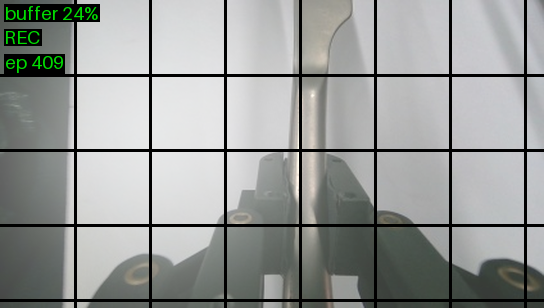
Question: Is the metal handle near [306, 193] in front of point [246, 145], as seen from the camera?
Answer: Yes.

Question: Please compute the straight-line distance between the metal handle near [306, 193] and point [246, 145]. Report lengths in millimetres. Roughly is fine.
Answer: Approx. 58 mm.

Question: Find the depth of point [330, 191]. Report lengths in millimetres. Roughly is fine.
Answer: Approx. 81 mm.

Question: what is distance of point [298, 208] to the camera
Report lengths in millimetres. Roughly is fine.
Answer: Approx. 83 mm.

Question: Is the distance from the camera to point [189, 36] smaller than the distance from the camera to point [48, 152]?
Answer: Yes.

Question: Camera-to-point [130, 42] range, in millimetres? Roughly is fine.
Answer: Approx. 152 mm.

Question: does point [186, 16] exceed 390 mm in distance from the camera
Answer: No.

